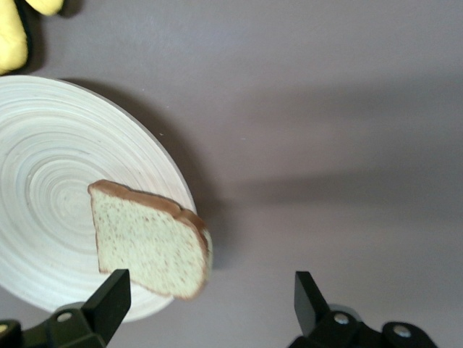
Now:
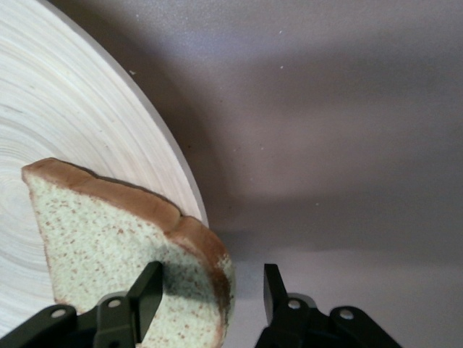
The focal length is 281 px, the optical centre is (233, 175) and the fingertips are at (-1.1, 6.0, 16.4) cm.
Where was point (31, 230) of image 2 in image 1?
[84, 225]
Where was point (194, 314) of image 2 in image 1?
[189, 263]
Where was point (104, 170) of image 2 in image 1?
[136, 185]
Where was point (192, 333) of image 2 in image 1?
[188, 276]
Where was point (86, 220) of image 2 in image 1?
[125, 215]
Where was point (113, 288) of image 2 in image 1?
[140, 256]
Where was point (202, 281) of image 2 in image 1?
[194, 242]
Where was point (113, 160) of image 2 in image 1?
[142, 180]
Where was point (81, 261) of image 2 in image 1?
[120, 241]
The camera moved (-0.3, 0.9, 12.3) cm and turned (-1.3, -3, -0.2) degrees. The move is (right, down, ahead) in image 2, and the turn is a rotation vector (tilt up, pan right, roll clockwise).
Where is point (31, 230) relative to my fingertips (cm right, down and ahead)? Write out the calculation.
Match in image 1: (84, 225)
Lens distortion: small
Corrected for the turn = (84, 225) rotated by (1.3, 3, 0.2) degrees = (103, 217)
Shift in x = 103 - 31 = 72 px
Pixels from centre = 103 - 233 = -130 px
Depth = (focal length * move right - pixels from centre * move ahead) / shift = (281 * (-0.3) - (-130) * 12.3) / 72 = (-84.3 - (-1599)) / 72 = 1514.7 / 72 = 21.0 cm
Right of the camera ~ -15.3 cm
Down from the camera ~ 4.2 cm
From the fingertips = (right, down, depth) - fingertips = (-15.3, 4.2, 21.0) - (-1.1, 6.0, 16.4) = (-14.2, -1.8, 4.6) cm
Would the fingertips close on that exact spot? no
